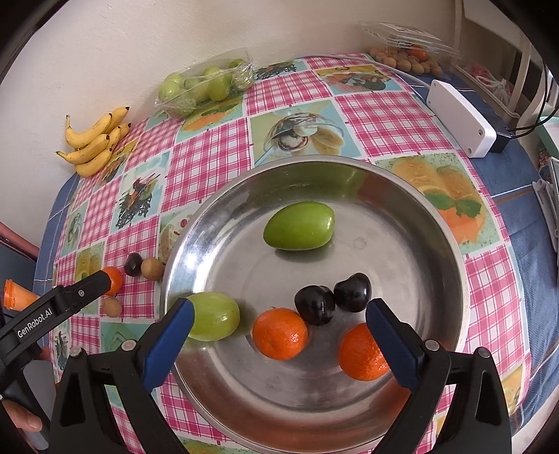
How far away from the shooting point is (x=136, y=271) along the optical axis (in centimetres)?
19.8

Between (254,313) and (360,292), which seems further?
(254,313)

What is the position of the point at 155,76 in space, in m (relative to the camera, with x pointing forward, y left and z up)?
(0.309, 0.271, 0.361)

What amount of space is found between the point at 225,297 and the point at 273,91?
1.007 feet

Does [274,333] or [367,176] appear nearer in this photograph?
[274,333]

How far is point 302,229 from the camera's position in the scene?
15.2 cm

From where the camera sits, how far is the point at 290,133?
0.759 feet

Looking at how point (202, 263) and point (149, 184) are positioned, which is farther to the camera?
point (149, 184)

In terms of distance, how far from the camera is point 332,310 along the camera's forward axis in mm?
134

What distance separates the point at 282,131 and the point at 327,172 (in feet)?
0.35

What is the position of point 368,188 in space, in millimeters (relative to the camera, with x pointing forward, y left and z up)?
(161, -73, 42)

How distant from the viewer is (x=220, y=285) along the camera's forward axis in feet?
0.59

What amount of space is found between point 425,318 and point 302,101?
0.29 meters

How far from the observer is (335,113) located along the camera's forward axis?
0.752ft

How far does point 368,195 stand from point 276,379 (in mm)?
166

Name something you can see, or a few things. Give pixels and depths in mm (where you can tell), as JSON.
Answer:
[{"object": "white box", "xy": [461, 116]}, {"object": "steel bowl", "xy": [412, 195], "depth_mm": 136}]

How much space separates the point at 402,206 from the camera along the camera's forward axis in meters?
0.15

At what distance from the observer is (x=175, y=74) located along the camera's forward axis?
11.28 inches
